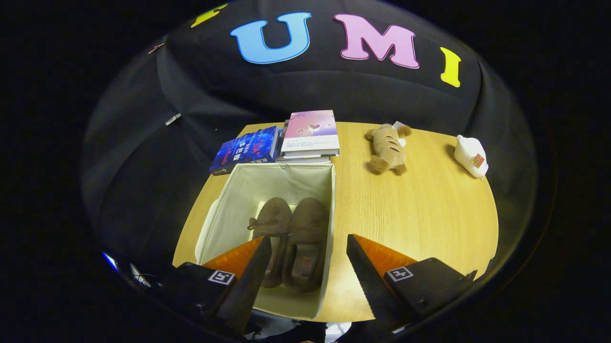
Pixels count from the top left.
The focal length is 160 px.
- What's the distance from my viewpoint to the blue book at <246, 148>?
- 20.6 inches
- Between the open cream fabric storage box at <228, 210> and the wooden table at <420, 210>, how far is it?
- 17.9 inches
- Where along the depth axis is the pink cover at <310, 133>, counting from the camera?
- 17.5 inches
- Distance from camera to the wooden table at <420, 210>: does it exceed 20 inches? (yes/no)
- no
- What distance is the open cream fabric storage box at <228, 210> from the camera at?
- 10.2 inches
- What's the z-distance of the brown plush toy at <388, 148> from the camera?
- 16.4 inches
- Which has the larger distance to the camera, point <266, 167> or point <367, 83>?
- point <367, 83>
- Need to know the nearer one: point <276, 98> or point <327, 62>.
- point <327, 62>
